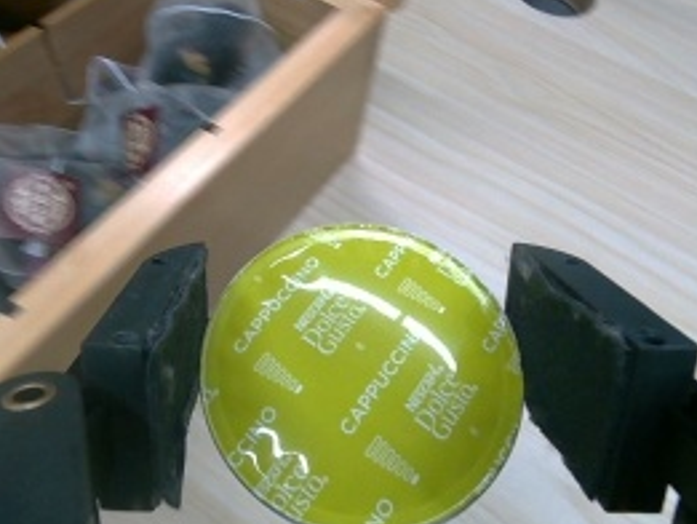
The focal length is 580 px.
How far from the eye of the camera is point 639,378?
70 mm

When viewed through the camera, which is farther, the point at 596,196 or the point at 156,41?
the point at 596,196

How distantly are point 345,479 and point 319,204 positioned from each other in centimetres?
17.4

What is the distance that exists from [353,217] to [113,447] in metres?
0.181

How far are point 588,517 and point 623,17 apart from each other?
0.277 metres

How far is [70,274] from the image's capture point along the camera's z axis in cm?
13.1

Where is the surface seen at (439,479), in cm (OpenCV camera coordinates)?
(1.2, 2.8, 7.8)

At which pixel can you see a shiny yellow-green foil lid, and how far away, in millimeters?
(361, 378), 80 millimeters

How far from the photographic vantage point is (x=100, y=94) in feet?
0.621

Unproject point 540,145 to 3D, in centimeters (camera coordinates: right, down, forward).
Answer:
(9.0, -5.5, 27.8)

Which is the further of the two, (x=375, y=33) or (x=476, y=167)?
(x=476, y=167)

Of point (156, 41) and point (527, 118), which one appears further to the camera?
point (527, 118)

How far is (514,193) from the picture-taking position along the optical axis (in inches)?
10.25

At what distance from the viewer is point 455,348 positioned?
0.270 ft

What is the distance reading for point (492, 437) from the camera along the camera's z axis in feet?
0.263

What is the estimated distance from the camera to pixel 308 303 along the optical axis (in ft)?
0.273

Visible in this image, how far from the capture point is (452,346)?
82 millimetres

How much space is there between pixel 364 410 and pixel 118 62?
0.180m
